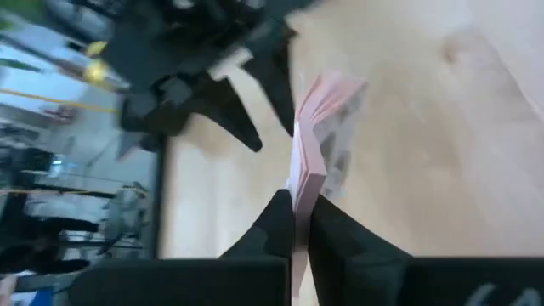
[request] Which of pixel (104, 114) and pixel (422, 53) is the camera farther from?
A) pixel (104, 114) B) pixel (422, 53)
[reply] A
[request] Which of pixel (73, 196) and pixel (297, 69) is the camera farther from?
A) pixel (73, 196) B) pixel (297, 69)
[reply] A
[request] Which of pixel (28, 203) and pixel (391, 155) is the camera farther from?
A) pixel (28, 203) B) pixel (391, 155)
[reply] A
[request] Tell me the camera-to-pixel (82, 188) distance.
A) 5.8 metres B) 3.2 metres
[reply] B
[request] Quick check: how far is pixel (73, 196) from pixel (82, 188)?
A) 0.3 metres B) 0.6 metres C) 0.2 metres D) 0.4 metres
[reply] A
